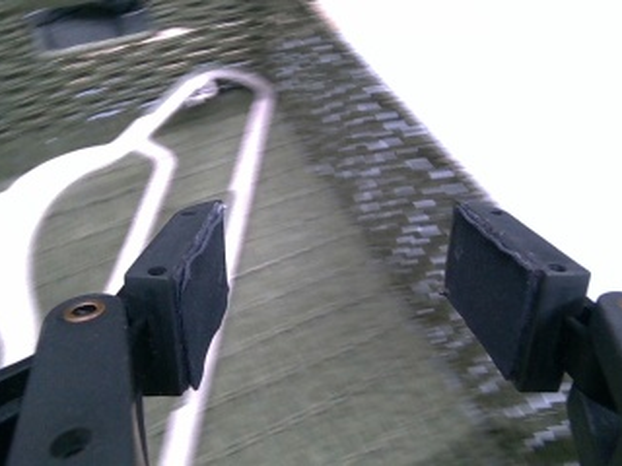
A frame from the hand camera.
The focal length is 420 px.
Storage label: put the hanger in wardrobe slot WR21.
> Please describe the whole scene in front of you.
I'm looking down into a dark greenish-grey woven basket with a white hanger lying on the left side. My two black gripper jaws are open in the foreground, and the area beyond the basket on the right is bright white.
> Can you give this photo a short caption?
A white hanger lies in a woven basket beneath a robot's open gripper.
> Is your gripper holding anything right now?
No, the jaws are open with nothing held between them.
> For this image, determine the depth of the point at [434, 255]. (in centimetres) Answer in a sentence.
Along the camera's viewing axis, the point at [434, 255] is 23.3 cm out.
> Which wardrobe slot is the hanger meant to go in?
Slot WR21
